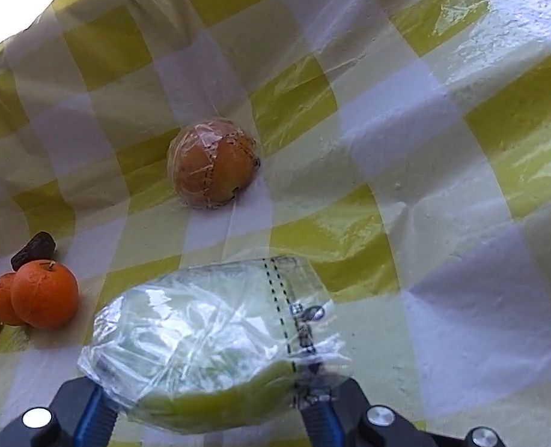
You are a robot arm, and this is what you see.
camera to the wrapped pale green fruit at (213, 341) distance pls
Answer in centimeters. 8.4 cm
The spot at (175, 132) vs the spot at (441, 420): is the first one farther from the camera? Return a boolean. true
The wrapped orange-brown fruit at (213, 164) is it farther from camera than the spot at (505, 300)? Return a boolean. true
Can you tell me which is farther away, the spot at (166, 215) or the spot at (77, 285)? the spot at (166, 215)
Camera distance of the spot at (496, 188)? Answer in centimeters. 12.5 cm
